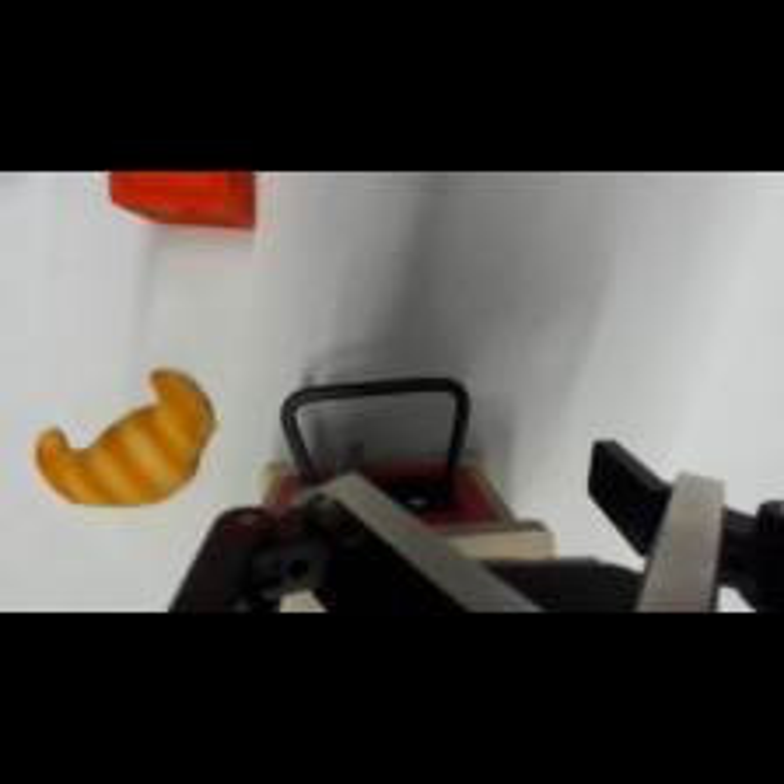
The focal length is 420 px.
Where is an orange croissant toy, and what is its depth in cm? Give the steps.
Position in the image: (148, 456)
Endpoints: (56, 493), (209, 409)
Apparent size = √((209 - 56)² + (493 - 409)²) = 175 px
True size ≈ 10.7 cm
Depth = focal length × true size / apparent size = 420 × 10.7 / 175 = 25.7 cm
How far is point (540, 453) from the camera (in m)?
0.298
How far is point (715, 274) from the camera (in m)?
0.283
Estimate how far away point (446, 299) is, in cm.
27.3
